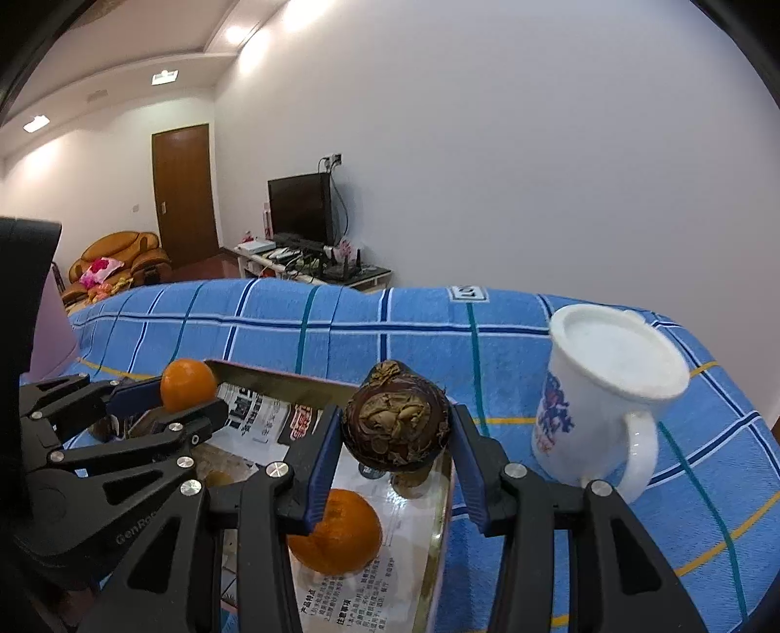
1. In which direction, rightward or leftward from the camera, would a sideways sweep of the brown taro root bring it into contact with the white mug?
rightward
2. Stitching this image onto the left end of a panorama, would the white mug sit nearer the stitch line than the far edge?
yes
